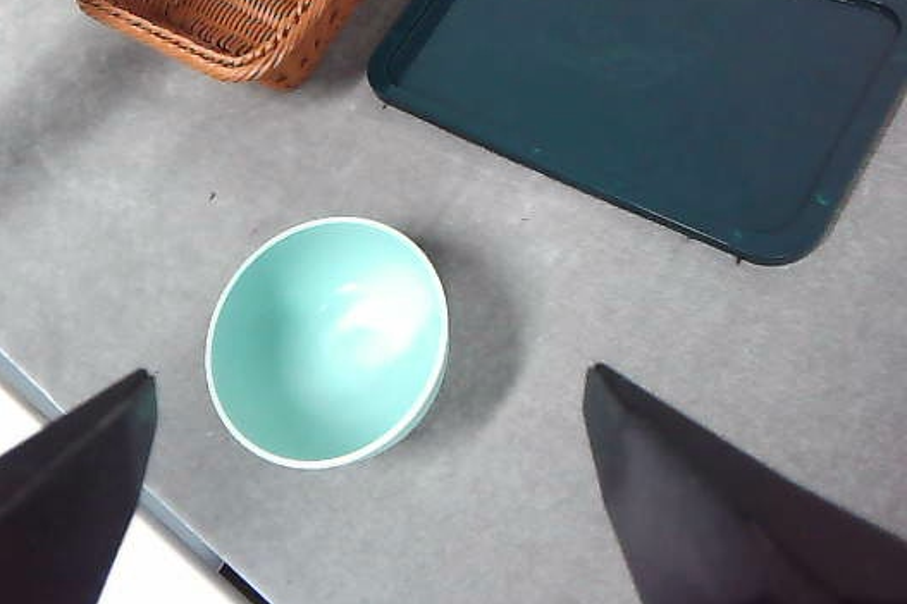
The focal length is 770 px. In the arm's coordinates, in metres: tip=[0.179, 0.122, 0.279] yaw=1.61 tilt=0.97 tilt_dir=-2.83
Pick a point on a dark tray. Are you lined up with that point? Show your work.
Dark tray: at (651, 69)
Spot straight below the gripper: (584, 575)
Gap right in the picture ≈ 0.070 m
Gap up in the picture ≈ 0.242 m
Picture right, in the arm's axes = (cos(yaw), sin(yaw)) = (cos(1.61), sin(1.61)) = (-0.039, 0.999)
Picture up, in the arm's axes = (-sin(yaw), cos(yaw)) = (-0.999, -0.039)
Move = gap right × picture right + gap up × picture up = 0.070 × (-0.039, 0.999) + 0.242 × (-0.999, -0.039) = (-0.244, 0.060) m
Goal = tip + move = (0.179, 0.122) + (-0.244, 0.060) = (-0.065, 0.182) m
Distance to move = √((-0.244)² + 0.060²) = 0.251 m
Lined up (within 0.02 m)? 0.251 ≥ 0.02, so no
